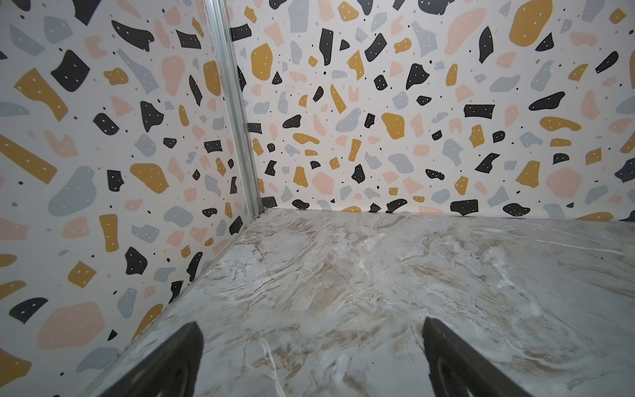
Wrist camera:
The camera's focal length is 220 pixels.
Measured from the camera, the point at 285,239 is 46.3 cm away.
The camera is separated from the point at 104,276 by 30.4 cm.
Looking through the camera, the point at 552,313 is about 26.7 cm away.
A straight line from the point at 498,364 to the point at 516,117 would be 43.2 cm long.
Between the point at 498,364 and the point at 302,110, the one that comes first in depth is the point at 498,364.
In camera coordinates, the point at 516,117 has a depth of 43.7 cm.
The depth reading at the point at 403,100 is 47.1 cm.
